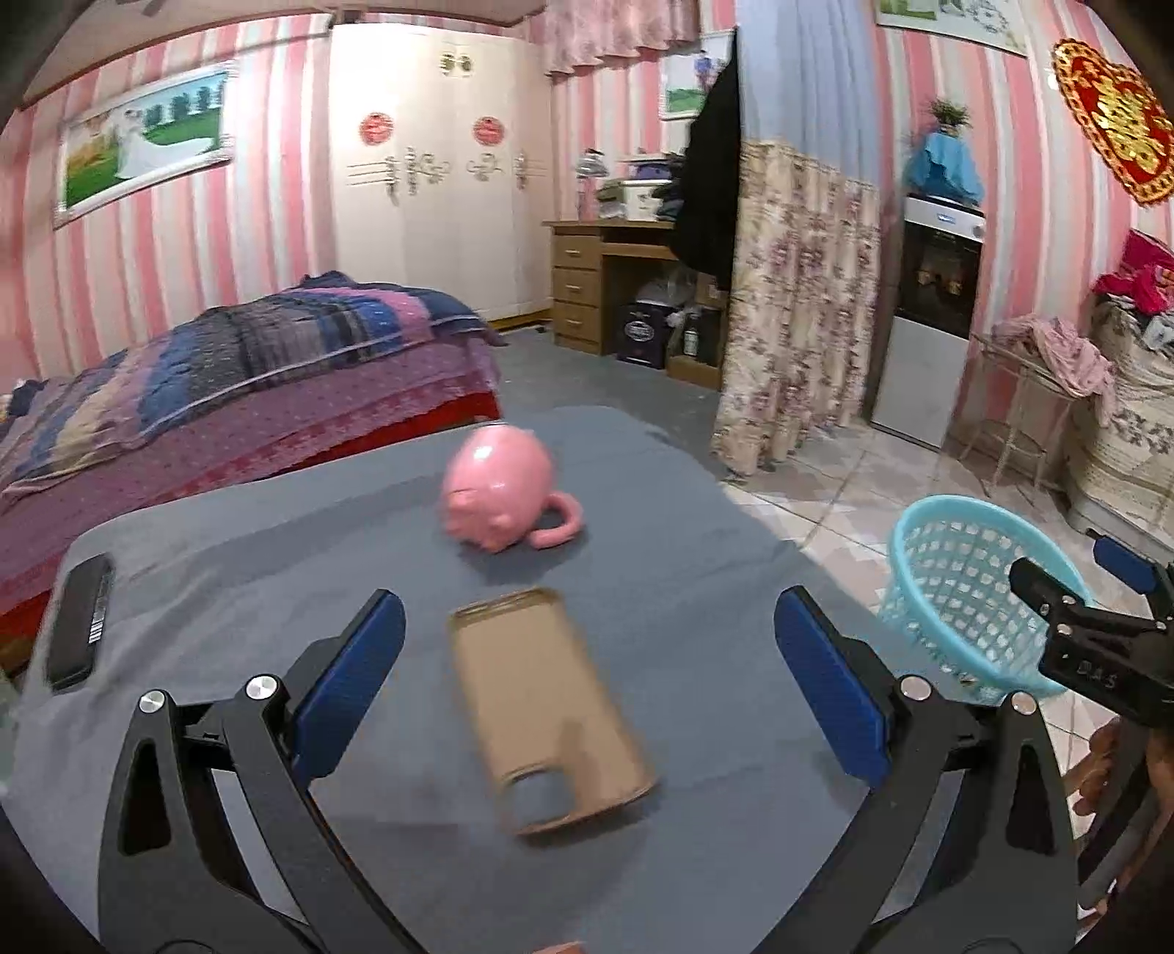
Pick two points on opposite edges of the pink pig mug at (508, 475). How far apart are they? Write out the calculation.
Actual size ≈ 8.6 cm
Opposite edges: (504, 424), (514, 542)
Size in pixels = √((514 - 504)² + (542 - 424)²) = 118 px
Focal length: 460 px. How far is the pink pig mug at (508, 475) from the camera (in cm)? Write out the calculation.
Depth = focal length × actual size / size in pixels = 460 × 8.6 / 118 = 33.5 cm
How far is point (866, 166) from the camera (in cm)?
104.7
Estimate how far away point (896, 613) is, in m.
0.294
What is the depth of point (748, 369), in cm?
110.9
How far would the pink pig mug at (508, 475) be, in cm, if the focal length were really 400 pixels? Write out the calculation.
Depth = focal length × actual size / size in pixels = 400 × 8.6 / 118 = 29.2 cm
